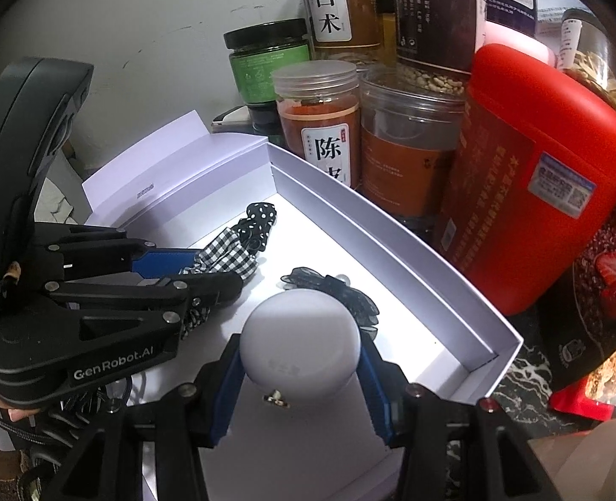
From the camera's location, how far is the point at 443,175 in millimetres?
155

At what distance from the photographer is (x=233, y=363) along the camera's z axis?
9.1 centimetres

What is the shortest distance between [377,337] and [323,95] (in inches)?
6.10

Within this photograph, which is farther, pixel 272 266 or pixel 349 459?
pixel 272 266

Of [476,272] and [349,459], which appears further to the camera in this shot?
[476,272]

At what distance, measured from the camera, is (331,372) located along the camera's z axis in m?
0.085

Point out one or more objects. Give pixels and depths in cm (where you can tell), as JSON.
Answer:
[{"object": "polka-dot scrunchie", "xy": [259, 221], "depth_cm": 19.3}, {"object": "round white case", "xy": [299, 342], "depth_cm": 9.2}, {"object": "black-and-white checked scrunchie", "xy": [226, 254], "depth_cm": 15.4}, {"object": "red canister", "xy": [535, 176]}, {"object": "black gauze hair clip", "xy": [344, 294], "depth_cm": 14.1}, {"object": "open white box", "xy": [387, 231], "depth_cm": 14.1}]

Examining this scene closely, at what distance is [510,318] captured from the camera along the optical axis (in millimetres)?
142

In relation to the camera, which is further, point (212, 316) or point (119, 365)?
point (212, 316)

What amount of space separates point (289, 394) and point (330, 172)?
0.155 meters

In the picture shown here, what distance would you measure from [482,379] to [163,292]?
15.0cm

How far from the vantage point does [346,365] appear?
0.089 m

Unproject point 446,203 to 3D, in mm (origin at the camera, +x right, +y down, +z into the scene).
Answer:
(86, -30, 144)

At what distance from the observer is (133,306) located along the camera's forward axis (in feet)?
0.280

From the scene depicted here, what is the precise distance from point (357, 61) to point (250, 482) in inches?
11.81

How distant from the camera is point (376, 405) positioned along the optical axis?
7.4 centimetres

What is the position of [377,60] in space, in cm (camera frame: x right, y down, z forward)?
(5.8, -15.8, 16.9)

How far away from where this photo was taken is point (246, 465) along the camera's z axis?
10.7 cm
